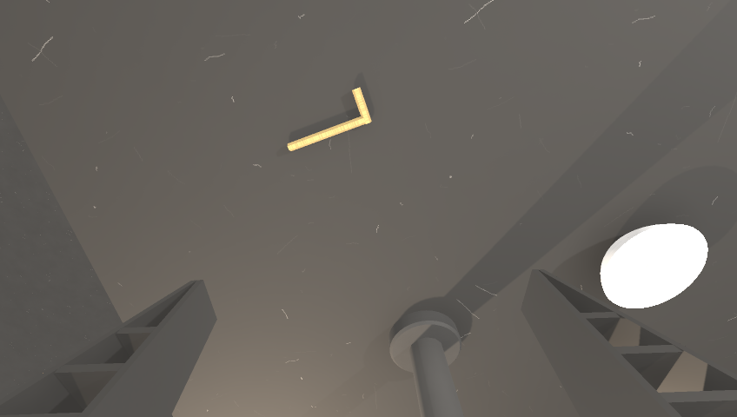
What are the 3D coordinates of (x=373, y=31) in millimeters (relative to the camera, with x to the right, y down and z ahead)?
(4, -148, 248)

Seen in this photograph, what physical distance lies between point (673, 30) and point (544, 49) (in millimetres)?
109

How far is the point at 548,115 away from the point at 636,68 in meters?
0.080

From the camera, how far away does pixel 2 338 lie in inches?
55.39

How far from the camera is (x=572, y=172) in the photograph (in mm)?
303

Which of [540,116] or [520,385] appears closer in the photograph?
[540,116]

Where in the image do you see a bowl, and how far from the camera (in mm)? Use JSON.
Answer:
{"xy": [653, 264], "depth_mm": 345}

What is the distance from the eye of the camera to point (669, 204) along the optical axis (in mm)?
320

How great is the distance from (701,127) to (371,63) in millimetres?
325

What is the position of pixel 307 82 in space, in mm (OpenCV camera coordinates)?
(-54, -112, 262)

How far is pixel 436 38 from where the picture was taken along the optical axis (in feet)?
0.826

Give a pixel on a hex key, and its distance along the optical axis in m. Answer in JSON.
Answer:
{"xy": [337, 128], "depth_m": 0.272}

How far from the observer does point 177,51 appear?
0.821ft

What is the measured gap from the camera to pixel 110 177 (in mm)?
291

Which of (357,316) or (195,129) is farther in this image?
(357,316)

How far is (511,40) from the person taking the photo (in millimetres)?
254

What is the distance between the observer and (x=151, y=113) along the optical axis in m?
0.269

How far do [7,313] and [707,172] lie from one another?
2.302 metres
